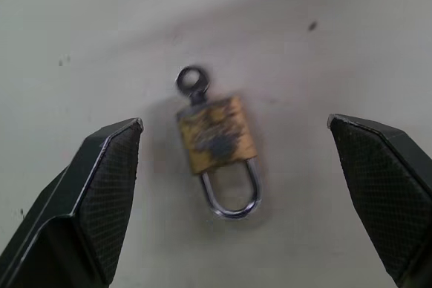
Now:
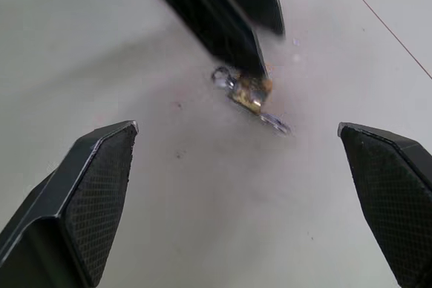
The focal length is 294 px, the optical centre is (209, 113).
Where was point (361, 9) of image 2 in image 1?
out of view
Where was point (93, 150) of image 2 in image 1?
on the gripper
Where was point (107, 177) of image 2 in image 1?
on the gripper
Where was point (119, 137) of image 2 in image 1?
on the gripper
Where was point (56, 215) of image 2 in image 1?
on the gripper
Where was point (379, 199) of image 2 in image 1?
on the gripper
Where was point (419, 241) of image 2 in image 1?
on the gripper
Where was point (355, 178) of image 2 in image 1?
on the gripper
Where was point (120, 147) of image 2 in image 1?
on the gripper
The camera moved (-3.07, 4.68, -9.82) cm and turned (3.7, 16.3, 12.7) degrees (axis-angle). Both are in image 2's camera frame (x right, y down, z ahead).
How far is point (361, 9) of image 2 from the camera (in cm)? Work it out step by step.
Match in image 1: out of view, so can't triangulate
Depth by eye ≈ 26.0 cm
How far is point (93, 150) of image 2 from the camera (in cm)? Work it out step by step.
Match in image 1: it moves with the camera, so can't triangulate
Depth by eye ≈ 7.1 cm
